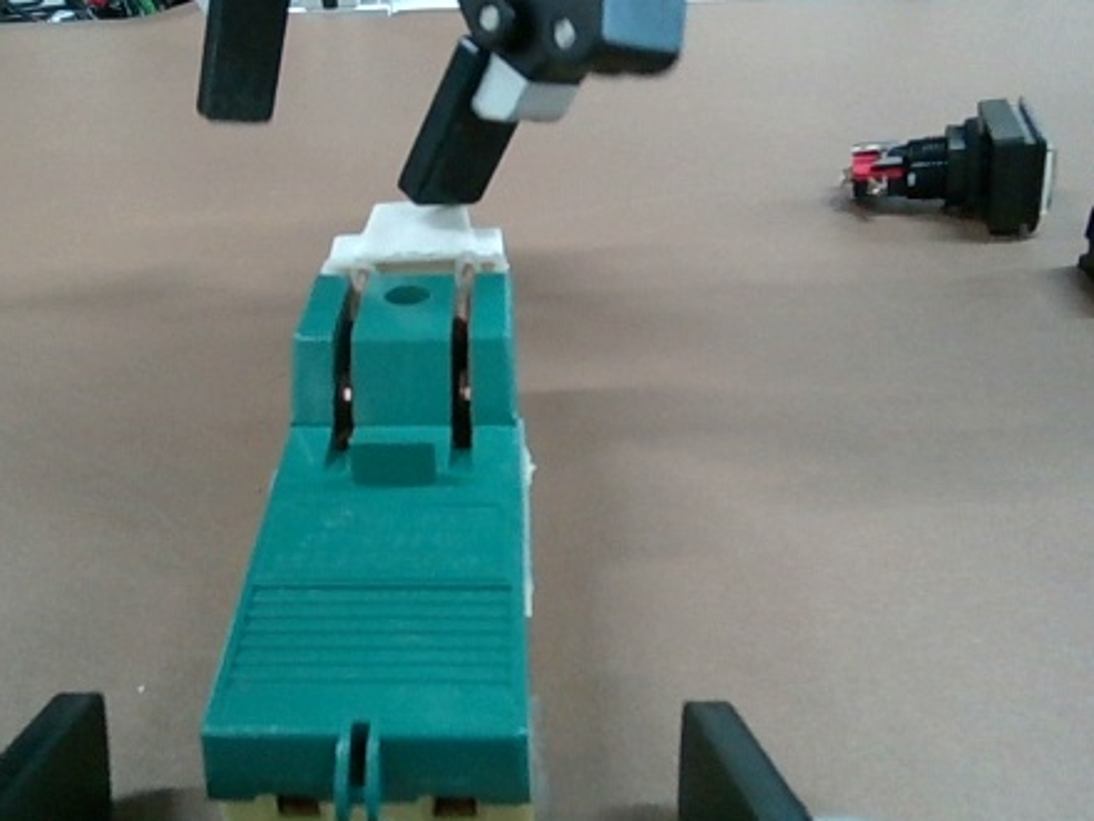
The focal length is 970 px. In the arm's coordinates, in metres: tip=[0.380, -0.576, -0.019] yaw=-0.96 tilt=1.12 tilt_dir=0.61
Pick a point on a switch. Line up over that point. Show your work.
Switch: pixel (376, 603)
Spot straight below the gripper: (397, 753)
Gap right in the picture ≈ 0.000 m
Gap up in the picture ≈ -0.005 m (measured in the arm's xy plane; from this camera angle, the point appears above the landing spot)
Picture right, in the arm's axes = (cos(yaw), sin(yaw)) = (cos(-0.96), sin(-0.96)) = (0.574, -0.819)
Picture up, in the arm's axes = (-sin(yaw), cos(yaw)) = (0.819, 0.574)
Move = gap right * picture right + gap up * picture up = 0.000 * (0.574, -0.819) + (-0.005) * (0.819, 0.574) = (-0.004, -0.003) m
New position = tip + move = (0.380, -0.576) + (-0.004, -0.003) = (0.376, -0.579) m
Length of the move = sqrt((-0.004)^2 + (-0.003)^2) = 0.005 m
Lined up to begin with (within 0.02 m)? 0.005 < 0.02, so yes
